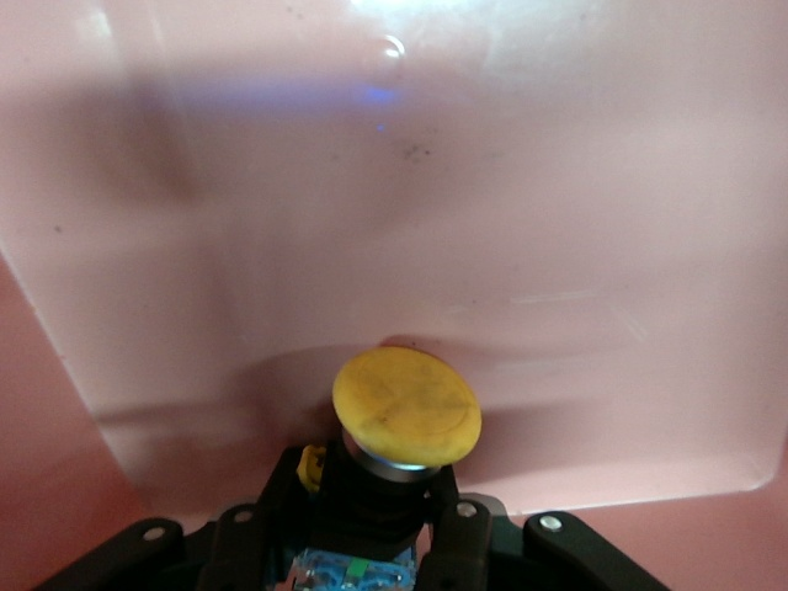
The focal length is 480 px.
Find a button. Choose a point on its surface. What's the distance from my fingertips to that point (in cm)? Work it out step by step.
Where the fingertips would meet: pixel (365, 470), depth ≈ 16.4 cm
Button: pixel (406, 419), depth ≈ 12.0 cm
Ahead = object depth - fingertip depth = 12.0 - 16.4 = -4.4 cm
Right of the fingertips ≈ 1.3 cm
Down from the fingertips ≈ -2.9 cm
Straight-line distance = sqrt(ahead^2 + right^2 + down^2) = sqrt((-4.4)^2 + 1.3^2 + (-2.9)^2) = 5.4 cm
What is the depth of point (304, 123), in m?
0.11
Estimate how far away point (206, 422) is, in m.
0.15
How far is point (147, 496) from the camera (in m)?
0.17
